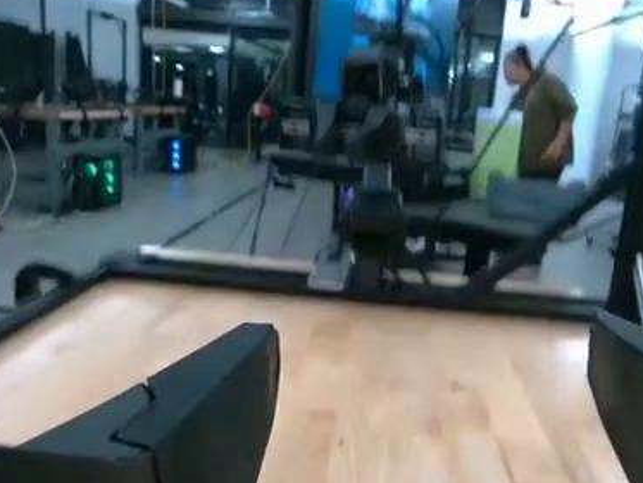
**Question:** Hey, which is nearer the camera, point (12,128) or point (335,440)? Answer in JSON.
**Answer:** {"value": "point (335,440)"}

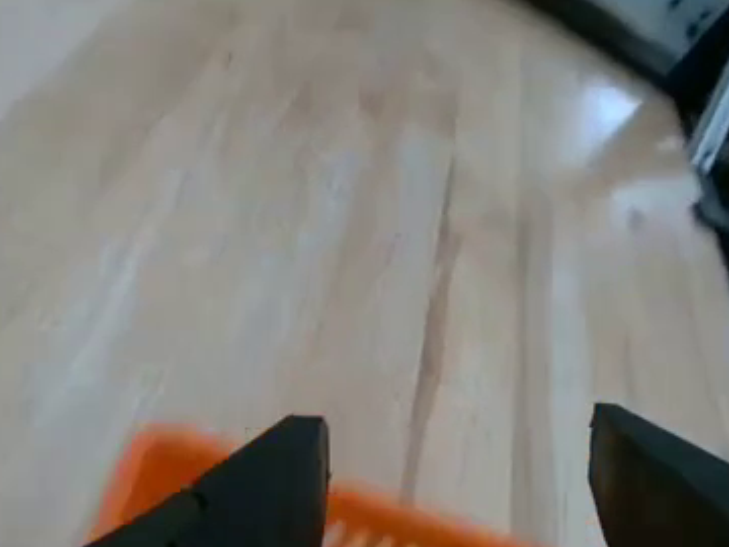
**Question:** Hey, which is nearer the camera, point (379,270) or point (624,444)? Answer in JSON.
**Answer:** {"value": "point (624,444)"}

